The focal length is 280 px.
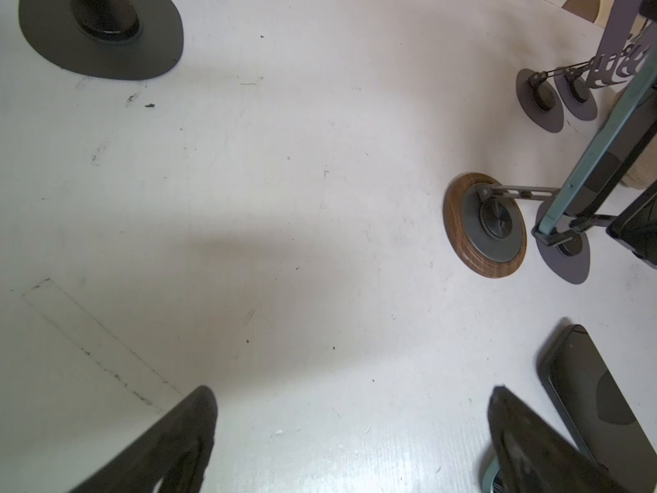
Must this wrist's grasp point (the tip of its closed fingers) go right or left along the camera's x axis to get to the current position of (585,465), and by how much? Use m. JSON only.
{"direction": "right", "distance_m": 0.050}

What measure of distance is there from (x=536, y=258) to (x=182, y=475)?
300 millimetres

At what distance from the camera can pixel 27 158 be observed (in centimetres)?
15.9

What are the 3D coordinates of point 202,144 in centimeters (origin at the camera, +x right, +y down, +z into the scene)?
(-8.1, -6.2, 18.7)

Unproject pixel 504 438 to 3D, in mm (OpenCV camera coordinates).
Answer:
(55, 55, 80)

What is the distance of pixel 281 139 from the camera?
0.204m

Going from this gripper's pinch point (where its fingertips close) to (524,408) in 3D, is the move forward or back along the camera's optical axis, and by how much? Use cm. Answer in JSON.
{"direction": "back", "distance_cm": 1.9}

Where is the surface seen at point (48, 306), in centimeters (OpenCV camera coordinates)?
(-13.5, 2.7, 14.6)

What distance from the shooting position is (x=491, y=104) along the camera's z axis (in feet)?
0.943

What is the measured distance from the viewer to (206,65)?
202 millimetres

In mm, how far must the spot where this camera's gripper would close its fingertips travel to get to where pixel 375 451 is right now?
102

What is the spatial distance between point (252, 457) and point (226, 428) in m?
0.021

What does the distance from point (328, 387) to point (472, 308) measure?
0.130 m

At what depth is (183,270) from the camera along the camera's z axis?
166 mm

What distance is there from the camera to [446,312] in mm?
207

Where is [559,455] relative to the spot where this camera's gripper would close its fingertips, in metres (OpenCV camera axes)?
(0.046, -0.004, -0.035)

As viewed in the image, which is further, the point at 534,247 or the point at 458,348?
the point at 534,247

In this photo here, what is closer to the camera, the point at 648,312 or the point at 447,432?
the point at 447,432

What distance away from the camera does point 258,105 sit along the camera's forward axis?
0.675ft

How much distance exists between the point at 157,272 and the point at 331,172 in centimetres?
12.6

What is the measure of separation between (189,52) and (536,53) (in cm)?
41.8

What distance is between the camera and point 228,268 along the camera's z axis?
0.172 meters

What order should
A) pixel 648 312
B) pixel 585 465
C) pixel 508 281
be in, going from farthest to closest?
pixel 648 312
pixel 508 281
pixel 585 465

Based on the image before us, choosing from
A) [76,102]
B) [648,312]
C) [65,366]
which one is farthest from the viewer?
[648,312]

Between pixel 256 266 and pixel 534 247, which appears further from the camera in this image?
pixel 534 247

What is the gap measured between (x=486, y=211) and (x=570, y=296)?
0.128 metres

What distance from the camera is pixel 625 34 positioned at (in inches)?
9.95
